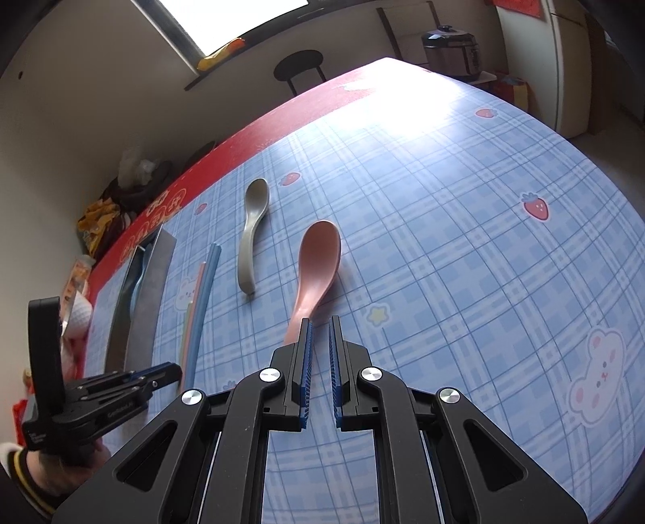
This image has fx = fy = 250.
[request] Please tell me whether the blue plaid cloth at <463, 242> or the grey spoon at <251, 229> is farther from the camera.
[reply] That's the grey spoon.
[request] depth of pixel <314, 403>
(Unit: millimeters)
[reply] It's roughly 153 millimeters from the lens.
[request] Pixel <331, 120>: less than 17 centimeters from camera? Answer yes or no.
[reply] No
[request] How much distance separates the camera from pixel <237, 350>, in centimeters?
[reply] It's roughly 20.4 centimeters from the lens.
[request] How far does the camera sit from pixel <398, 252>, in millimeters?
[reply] It's 183 millimeters away.
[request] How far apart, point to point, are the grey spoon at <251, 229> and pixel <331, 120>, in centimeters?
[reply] About 23.0 centimeters.
